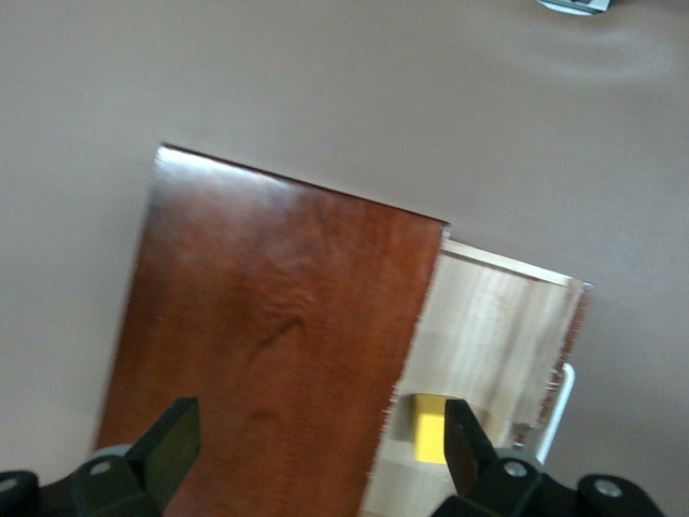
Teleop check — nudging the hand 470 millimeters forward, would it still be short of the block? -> No.
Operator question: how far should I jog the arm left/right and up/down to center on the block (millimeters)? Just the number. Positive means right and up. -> +88, -115
